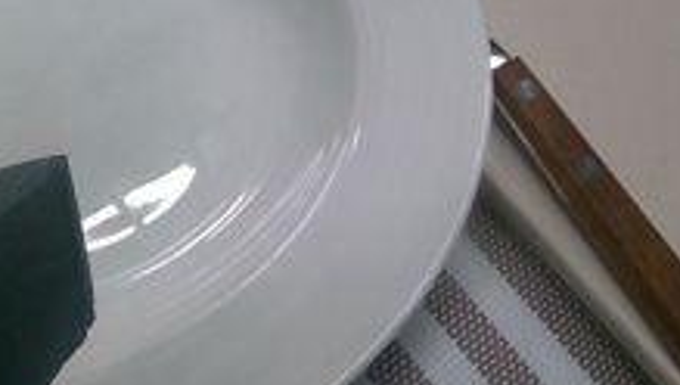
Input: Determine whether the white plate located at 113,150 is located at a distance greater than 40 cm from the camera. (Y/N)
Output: N
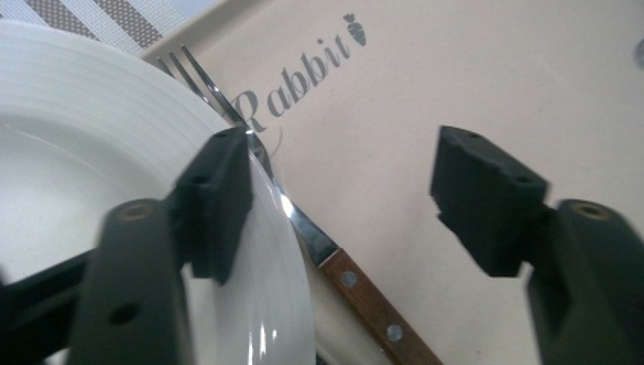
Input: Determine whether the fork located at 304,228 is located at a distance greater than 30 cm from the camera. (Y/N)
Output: N
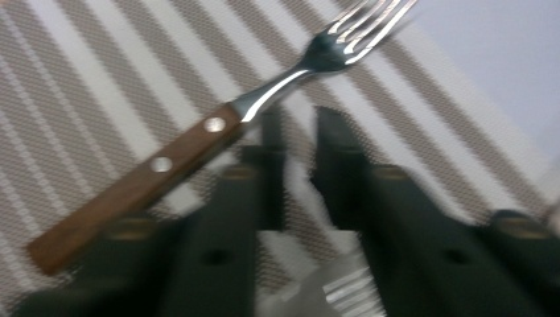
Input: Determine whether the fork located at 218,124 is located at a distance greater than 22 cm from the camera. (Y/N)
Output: N
